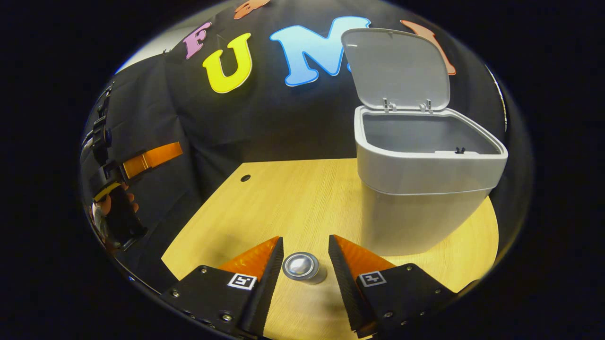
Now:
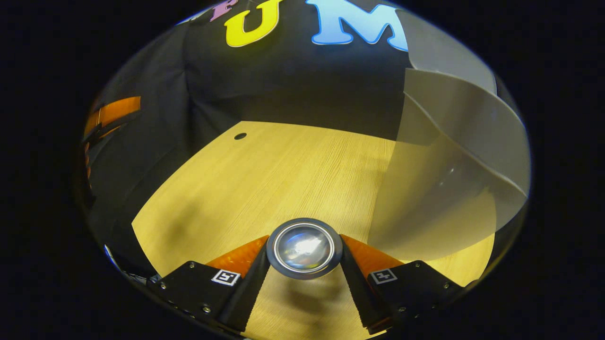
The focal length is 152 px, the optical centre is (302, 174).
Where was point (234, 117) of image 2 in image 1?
[236, 161]
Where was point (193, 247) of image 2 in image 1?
hidden
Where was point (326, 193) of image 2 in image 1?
[323, 216]
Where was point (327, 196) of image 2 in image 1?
[324, 218]
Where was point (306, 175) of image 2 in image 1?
[306, 204]
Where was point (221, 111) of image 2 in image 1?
[223, 156]
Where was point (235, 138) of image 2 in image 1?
[241, 180]
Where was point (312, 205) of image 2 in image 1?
[313, 227]
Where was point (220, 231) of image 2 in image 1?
hidden
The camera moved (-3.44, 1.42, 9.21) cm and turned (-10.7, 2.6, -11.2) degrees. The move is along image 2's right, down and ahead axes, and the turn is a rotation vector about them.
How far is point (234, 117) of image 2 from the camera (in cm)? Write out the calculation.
Match in image 1: (236, 161)
Lens distortion: too large to triangulate
Depth by eye ≈ 68.2 cm
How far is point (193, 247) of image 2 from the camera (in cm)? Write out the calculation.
Match in image 1: hidden, so can't triangulate
Depth by eye ≈ 24.2 cm
